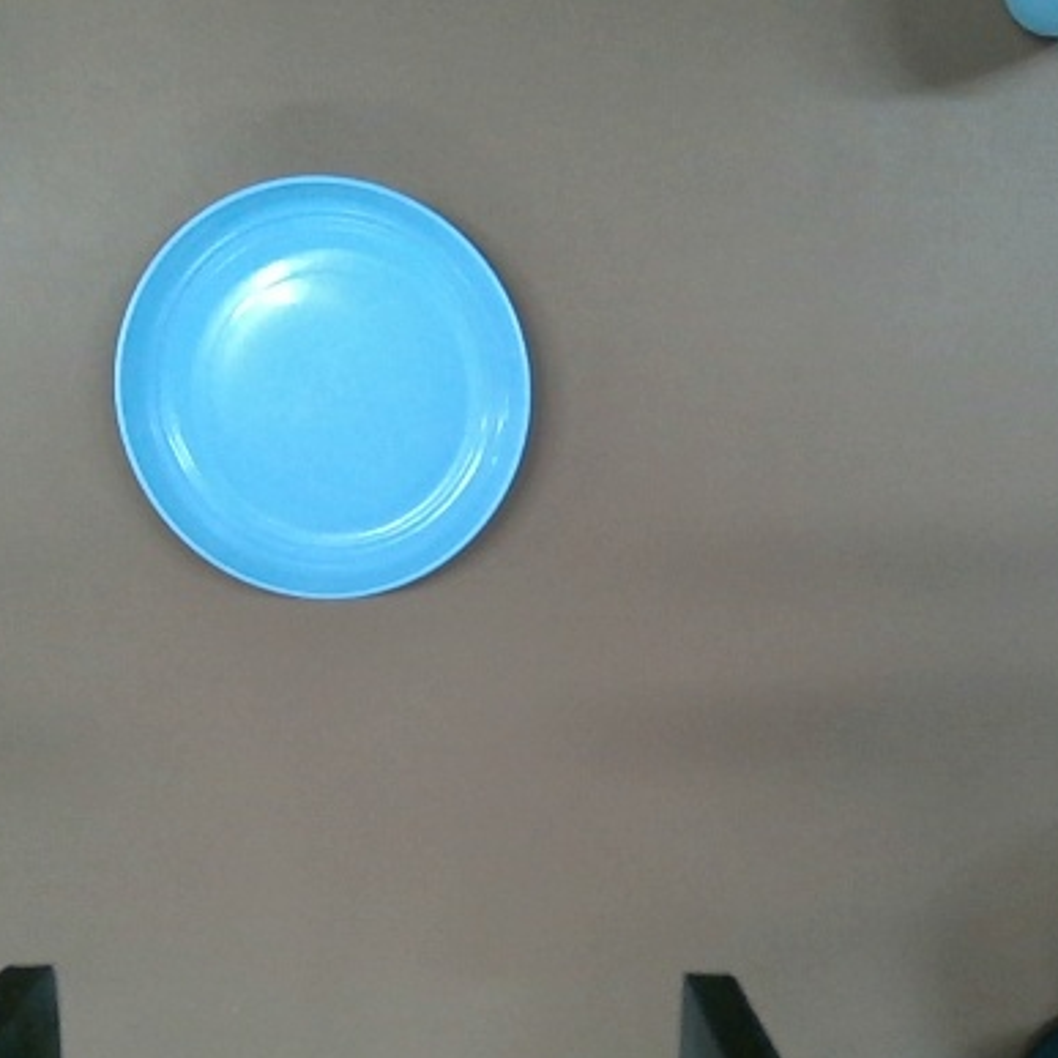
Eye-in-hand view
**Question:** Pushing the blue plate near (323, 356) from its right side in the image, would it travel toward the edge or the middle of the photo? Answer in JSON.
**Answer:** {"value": "the edge"}

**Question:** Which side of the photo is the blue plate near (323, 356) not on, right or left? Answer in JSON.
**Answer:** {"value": "right"}

